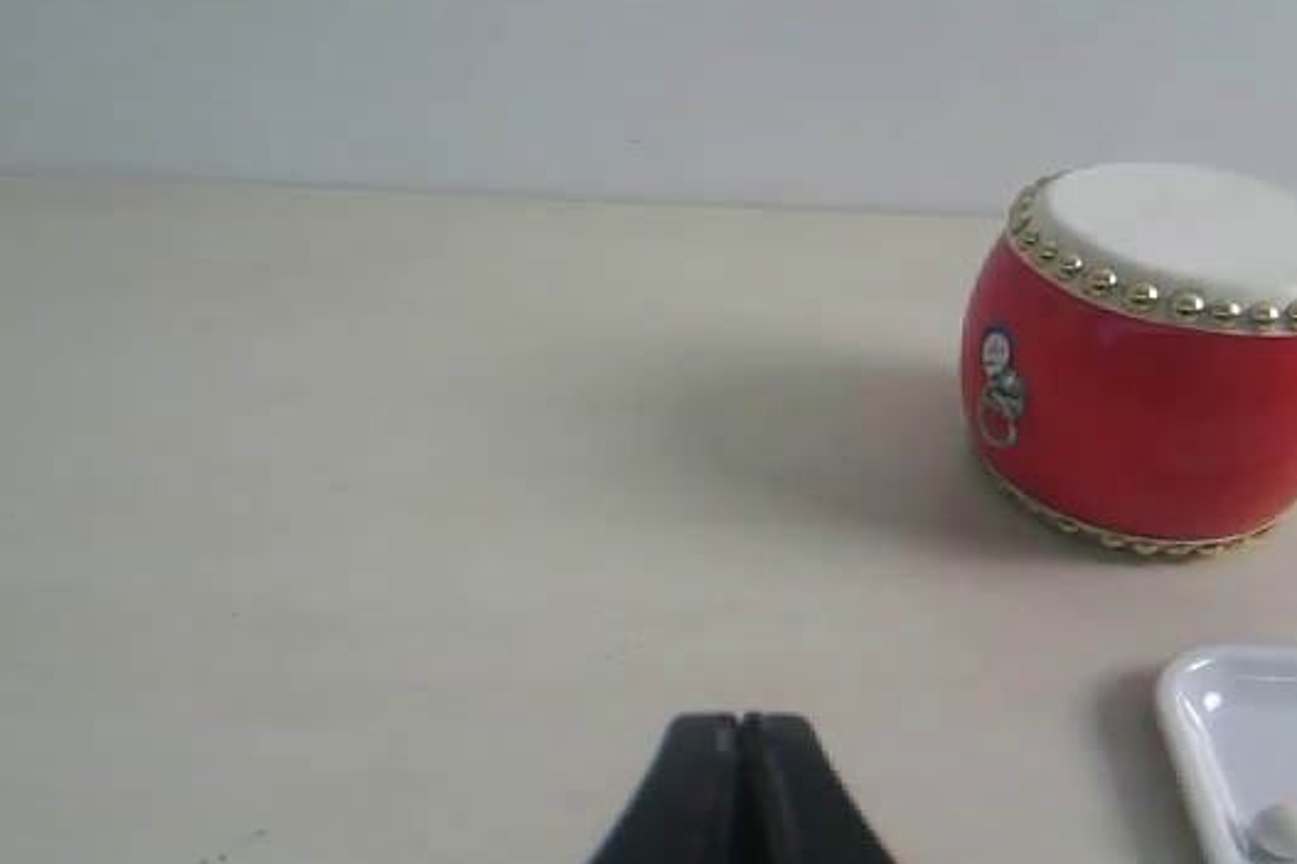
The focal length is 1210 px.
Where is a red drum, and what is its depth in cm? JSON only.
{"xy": [1172, 318], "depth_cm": 38.1}
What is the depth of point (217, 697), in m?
0.362
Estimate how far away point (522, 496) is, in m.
0.450
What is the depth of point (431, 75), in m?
0.641
